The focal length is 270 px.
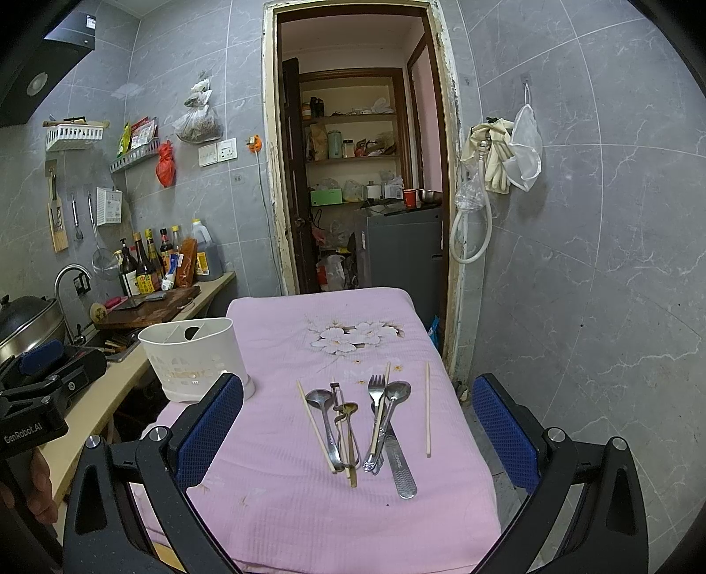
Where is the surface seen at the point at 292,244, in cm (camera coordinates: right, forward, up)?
(-25.5, 108.0, 21.5)

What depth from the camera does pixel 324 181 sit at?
7.120 ft

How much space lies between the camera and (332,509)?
217mm

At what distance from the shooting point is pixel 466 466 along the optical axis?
0.251m

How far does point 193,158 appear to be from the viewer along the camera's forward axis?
855mm

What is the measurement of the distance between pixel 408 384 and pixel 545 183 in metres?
0.672

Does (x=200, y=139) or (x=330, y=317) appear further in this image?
(x=200, y=139)

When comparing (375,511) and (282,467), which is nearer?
(375,511)

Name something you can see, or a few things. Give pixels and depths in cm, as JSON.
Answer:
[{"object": "tangled utensils", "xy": [380, 422], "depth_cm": 33.3}]

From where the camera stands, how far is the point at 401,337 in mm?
537

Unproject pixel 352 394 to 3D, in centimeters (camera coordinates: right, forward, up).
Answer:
(-0.3, 39.7, -14.8)

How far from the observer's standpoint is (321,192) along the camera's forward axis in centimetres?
202.9

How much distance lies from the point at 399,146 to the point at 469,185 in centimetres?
145.7

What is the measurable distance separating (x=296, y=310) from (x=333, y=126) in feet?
6.544

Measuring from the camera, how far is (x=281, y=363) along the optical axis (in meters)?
0.485

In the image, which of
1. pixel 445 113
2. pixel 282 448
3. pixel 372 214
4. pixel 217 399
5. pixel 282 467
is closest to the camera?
pixel 217 399

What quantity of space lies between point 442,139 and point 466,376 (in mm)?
1162

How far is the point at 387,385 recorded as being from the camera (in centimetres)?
40.4
